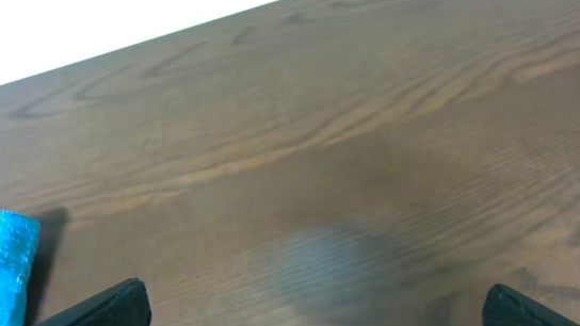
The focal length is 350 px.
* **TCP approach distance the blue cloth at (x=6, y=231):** 7.0 inches
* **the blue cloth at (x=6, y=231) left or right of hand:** left
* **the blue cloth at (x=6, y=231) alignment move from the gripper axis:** 10.4 inches left, 3.5 inches down
